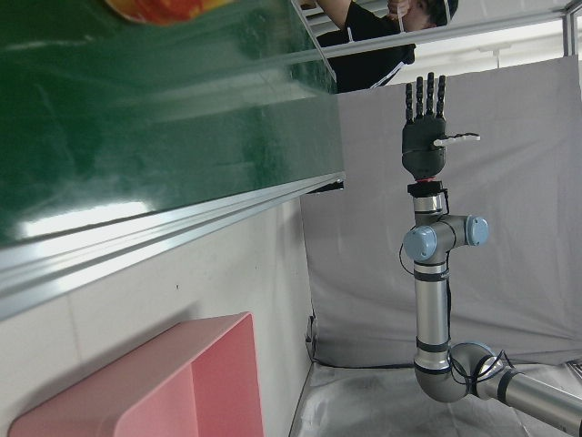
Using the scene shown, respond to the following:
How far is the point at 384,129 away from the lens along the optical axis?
1445 mm

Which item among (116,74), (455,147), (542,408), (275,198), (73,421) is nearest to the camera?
(116,74)

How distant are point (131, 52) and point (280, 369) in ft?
3.367

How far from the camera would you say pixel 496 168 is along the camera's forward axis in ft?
4.537

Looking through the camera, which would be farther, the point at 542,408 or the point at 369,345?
the point at 369,345

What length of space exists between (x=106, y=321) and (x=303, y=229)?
3.726 feet

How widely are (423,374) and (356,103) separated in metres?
0.889

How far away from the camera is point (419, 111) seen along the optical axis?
1.117 metres

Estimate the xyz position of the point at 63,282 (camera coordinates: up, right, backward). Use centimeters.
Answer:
(-2.2, -7.7, -14.0)

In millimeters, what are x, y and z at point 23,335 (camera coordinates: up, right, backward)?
(-98, -226, -352)

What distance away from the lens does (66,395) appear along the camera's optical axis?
0.374 m

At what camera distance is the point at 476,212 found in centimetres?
141.6

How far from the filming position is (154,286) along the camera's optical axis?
55.3cm

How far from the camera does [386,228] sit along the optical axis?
1488 millimetres

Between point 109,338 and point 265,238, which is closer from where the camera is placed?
point 109,338

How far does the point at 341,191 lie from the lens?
1.502m

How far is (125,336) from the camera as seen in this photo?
0.484 meters

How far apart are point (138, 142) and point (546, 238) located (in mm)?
1507

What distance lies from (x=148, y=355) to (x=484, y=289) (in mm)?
1286

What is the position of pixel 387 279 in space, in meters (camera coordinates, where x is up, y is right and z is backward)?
(-0.222, 0.345, -1.517)

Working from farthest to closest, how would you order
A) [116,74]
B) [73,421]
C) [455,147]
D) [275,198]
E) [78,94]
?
[455,147], [275,198], [73,421], [116,74], [78,94]

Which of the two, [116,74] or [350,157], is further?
[350,157]
